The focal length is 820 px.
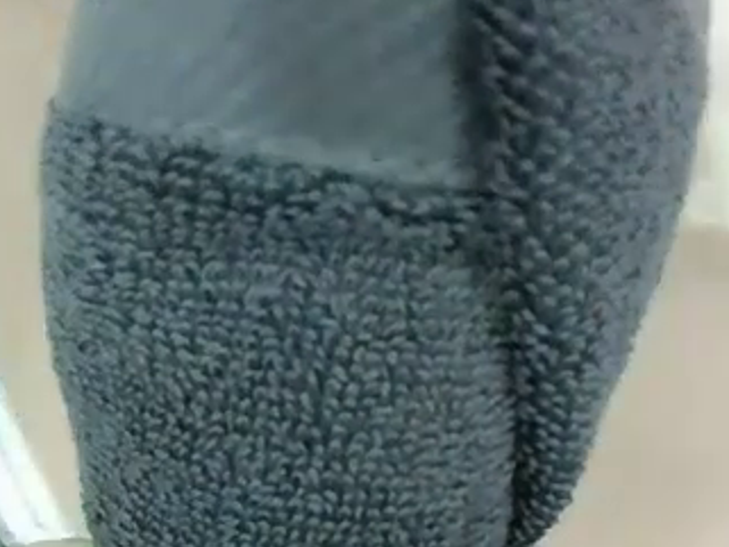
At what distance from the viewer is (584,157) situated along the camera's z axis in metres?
0.077

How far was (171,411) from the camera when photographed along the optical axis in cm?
8.3

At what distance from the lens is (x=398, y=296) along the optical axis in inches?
3.06

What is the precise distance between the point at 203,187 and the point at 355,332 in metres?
0.020

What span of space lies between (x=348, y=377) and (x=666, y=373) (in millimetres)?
341

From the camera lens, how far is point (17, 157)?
0.313 meters

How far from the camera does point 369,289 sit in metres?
0.077

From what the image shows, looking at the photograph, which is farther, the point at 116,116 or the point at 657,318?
the point at 657,318

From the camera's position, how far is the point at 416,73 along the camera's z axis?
73 millimetres

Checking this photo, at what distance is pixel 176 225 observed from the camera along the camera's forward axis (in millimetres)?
78

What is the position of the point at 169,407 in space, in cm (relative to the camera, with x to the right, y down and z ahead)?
(-2.0, 1.4, 8.3)

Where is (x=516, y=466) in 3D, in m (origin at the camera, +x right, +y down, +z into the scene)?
(0.017, 0.022, 0.090)

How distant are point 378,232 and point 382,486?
1.02 inches

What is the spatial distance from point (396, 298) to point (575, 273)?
1.9 centimetres

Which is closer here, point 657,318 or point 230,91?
point 230,91

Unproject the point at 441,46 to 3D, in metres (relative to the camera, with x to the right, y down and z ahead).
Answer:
(0.007, -0.021, 0.073)

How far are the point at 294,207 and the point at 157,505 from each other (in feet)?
0.122

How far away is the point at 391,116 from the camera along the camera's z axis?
2.92 inches

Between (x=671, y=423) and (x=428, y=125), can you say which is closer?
(x=428, y=125)

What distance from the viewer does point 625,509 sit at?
0.412 m
